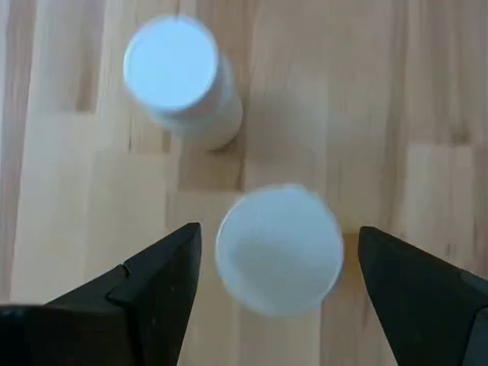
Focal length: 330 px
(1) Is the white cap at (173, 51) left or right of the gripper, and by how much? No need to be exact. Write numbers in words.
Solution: left: four centimetres
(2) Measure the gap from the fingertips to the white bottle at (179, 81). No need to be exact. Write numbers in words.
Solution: seven centimetres
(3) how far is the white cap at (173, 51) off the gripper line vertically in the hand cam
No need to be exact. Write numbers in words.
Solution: up: six centimetres
